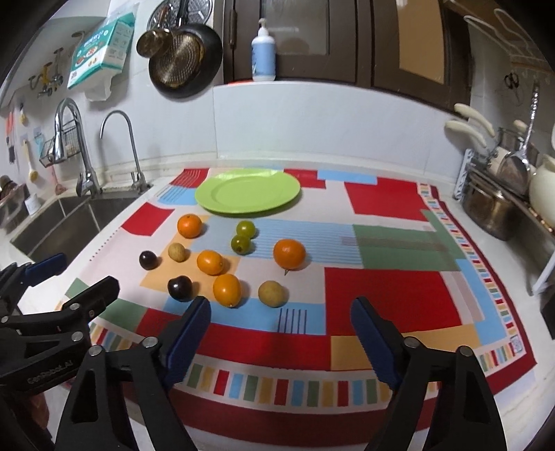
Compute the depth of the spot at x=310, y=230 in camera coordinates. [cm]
34.2
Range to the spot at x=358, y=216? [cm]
37.9
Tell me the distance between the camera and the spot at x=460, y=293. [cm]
22.0
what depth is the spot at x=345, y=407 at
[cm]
13.4
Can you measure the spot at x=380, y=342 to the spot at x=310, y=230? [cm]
27.5
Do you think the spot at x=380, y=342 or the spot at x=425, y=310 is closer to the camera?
spot at x=380, y=342
